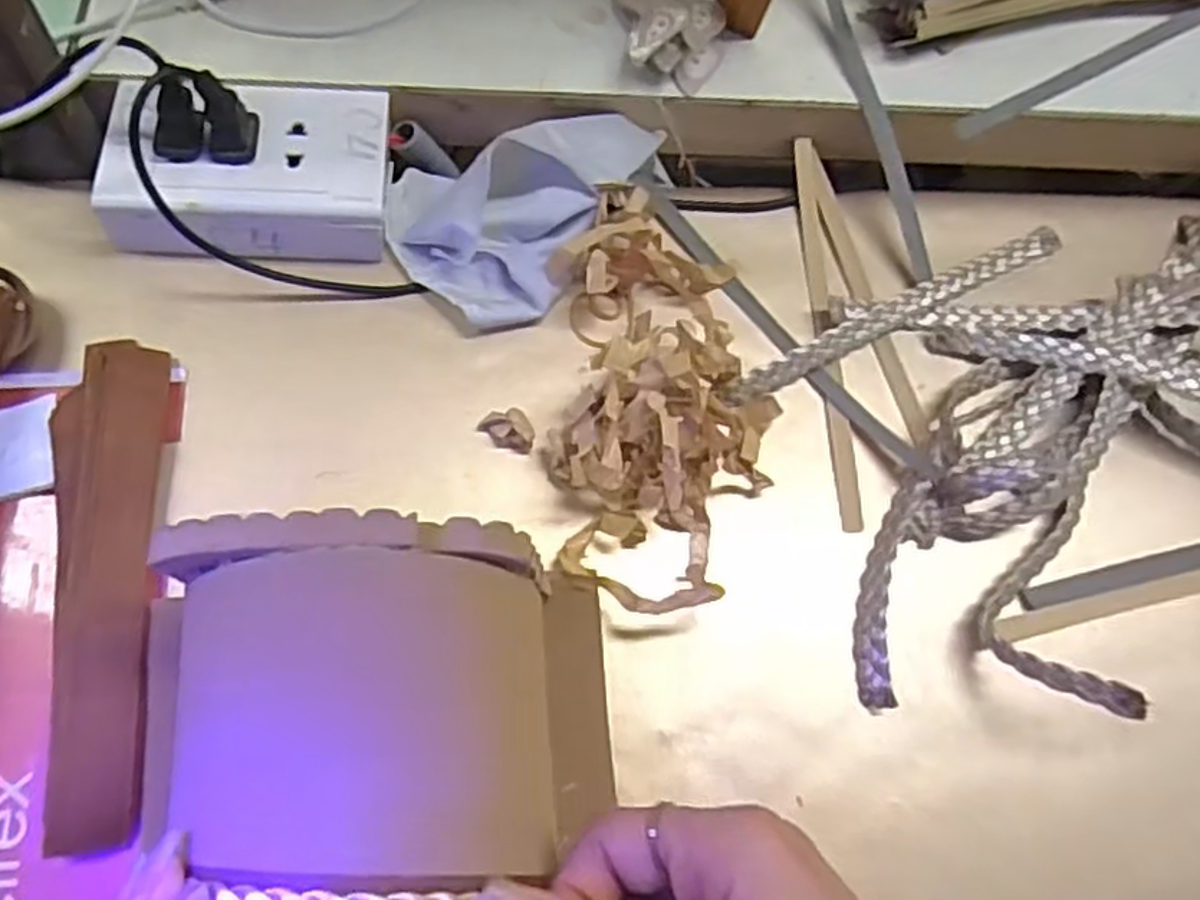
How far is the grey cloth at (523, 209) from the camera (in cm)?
39.9
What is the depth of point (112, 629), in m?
0.327
